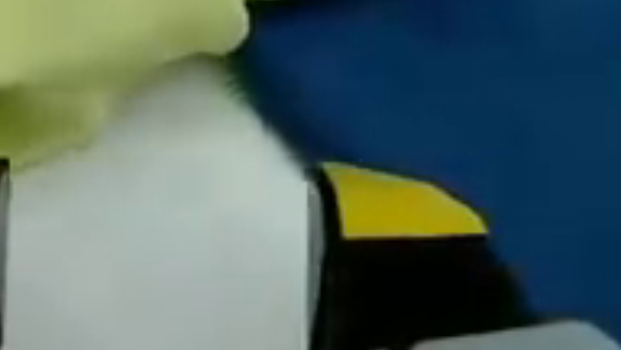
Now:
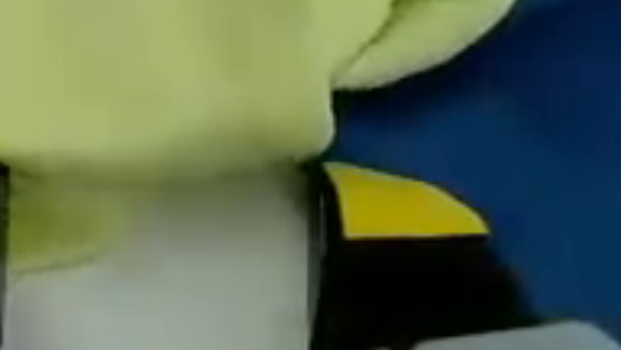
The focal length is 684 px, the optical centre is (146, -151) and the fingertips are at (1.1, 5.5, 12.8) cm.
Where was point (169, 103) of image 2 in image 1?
[118, 22]
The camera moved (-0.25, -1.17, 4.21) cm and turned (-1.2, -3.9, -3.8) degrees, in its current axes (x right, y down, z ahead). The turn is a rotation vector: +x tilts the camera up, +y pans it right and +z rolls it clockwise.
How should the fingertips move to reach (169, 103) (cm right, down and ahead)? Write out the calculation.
Same point in image 1: (118, 22)
Lens distortion: too large to triangulate
Depth ≈ 11.6 cm
Right of the camera ≈ 0.4 cm
Down from the camera ≈ 4.5 cm
Offset = (right, down, depth) − fingertips = (0.4, 4.5, 11.6) − (1.1, 5.5, 12.8) = (-0.7, -1.0, -1.2) cm
Is that point where the fingertips would close? maybe
